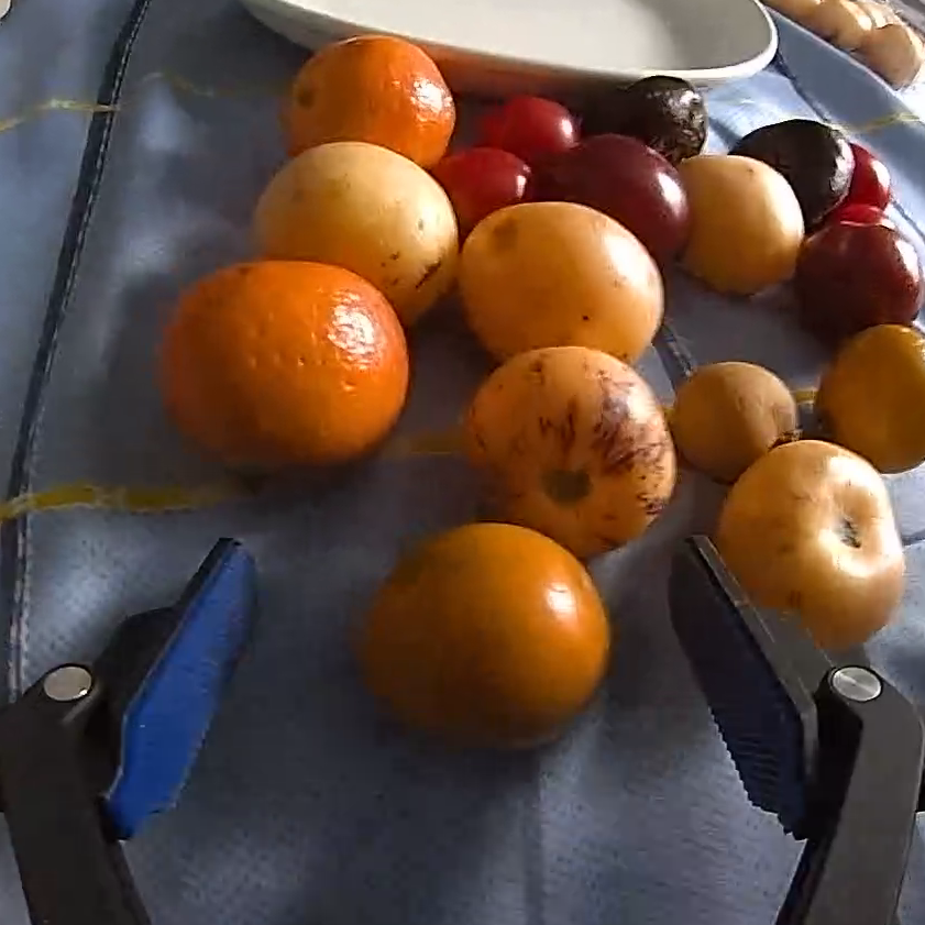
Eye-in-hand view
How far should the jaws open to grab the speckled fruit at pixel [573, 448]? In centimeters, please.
3 cm

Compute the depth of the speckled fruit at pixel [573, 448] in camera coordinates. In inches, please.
5 in

